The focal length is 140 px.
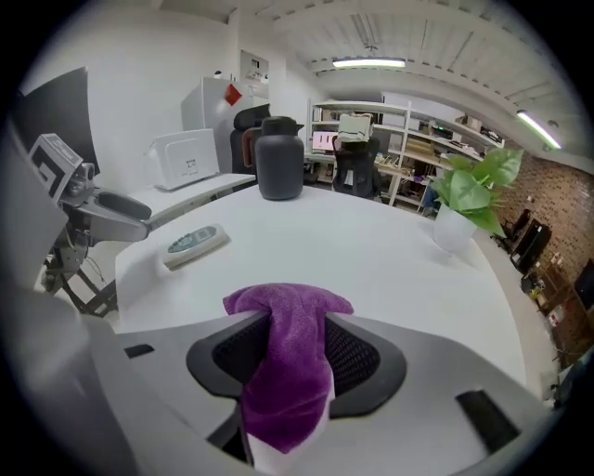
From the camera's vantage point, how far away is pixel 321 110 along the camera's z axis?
7.257 feet

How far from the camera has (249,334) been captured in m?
0.076

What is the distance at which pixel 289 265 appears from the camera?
197 mm

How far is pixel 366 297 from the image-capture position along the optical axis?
0.506ft

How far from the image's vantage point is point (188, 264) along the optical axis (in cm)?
18.9

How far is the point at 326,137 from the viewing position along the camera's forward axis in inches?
87.83

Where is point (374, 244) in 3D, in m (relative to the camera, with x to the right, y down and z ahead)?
(0.137, 0.008, 0.236)

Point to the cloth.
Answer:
(286, 350)

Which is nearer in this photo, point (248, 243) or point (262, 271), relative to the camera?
point (262, 271)

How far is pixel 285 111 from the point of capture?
1.759 meters

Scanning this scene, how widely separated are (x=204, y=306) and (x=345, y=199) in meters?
0.432

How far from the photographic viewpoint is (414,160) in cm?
209.5

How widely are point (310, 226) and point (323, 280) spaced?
0.133 meters

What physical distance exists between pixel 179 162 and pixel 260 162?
0.471m

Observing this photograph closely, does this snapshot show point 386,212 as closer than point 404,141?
Yes

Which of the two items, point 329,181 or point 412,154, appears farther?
point 329,181

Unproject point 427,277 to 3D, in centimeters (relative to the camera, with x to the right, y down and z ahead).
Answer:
(20.4, 5.9, 17.2)

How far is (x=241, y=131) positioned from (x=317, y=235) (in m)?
1.115
